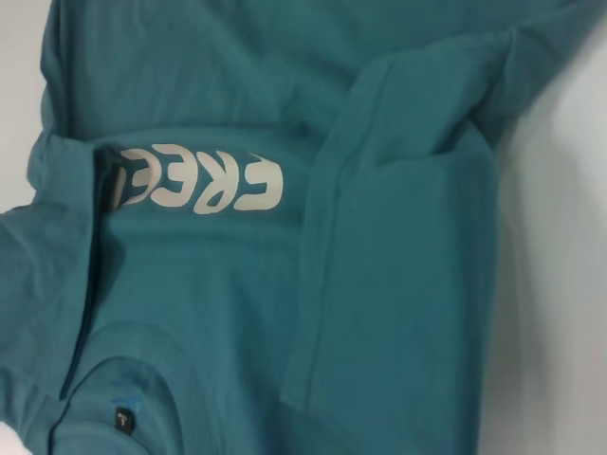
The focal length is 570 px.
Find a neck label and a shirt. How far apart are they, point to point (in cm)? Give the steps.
Neck label: pixel (121, 417), depth ~ 37.7 cm
Shirt: pixel (228, 85), depth ~ 39.2 cm
Gap across the image ~ 23.0 cm
Depth gap = 39.2 - 37.7 = 1.5 cm
Straight-line distance = sqrt(gap across the image**2 + depth gap**2) = sqrt(23.0**2 + 1.5**2) = 23.0 cm
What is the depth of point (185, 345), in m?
0.35
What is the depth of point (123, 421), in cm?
37.5
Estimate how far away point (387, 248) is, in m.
0.28
